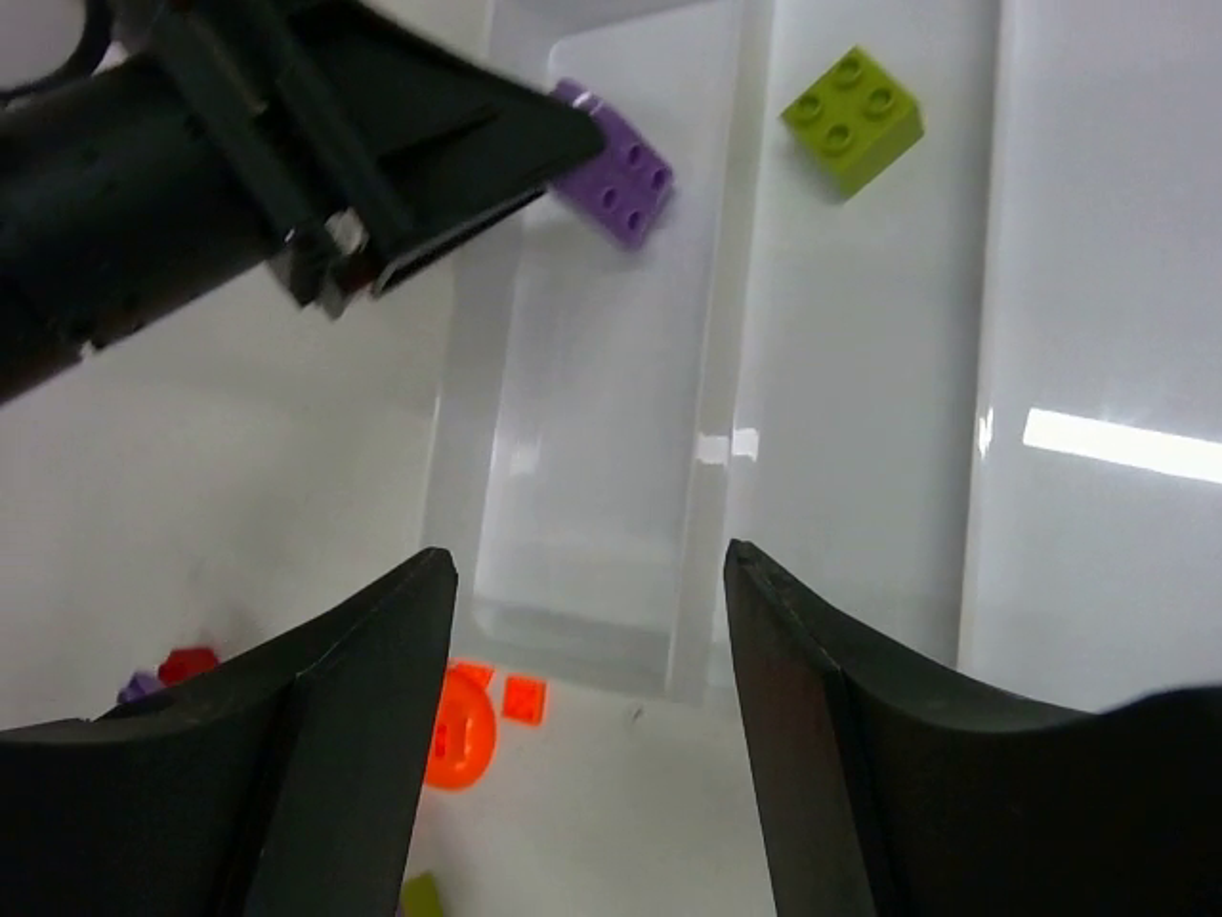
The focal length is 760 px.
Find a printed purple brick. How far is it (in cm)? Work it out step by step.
Pixel: (625, 190)
Opposite edges: (571, 201), (631, 127)
Apparent size = √((631 - 571)² + (201 - 127)²) = 95 px
True size ≈ 3.4 cm
Depth = focal length · true size / apparent size = 760 · 3.4 / 95 = 27.2 cm
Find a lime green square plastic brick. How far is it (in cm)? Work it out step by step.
Pixel: (854, 119)
Opposite edges: (819, 81), (892, 161)
Apparent size = √((892 - 819)² + (161 - 81)²) = 108 px
True size ≈ 3.5 cm
Depth = focal length · true size / apparent size = 760 · 3.5 / 108 = 24.6 cm
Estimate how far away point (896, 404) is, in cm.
23.7
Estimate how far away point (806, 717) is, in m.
0.088
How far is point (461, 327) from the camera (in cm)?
28.7
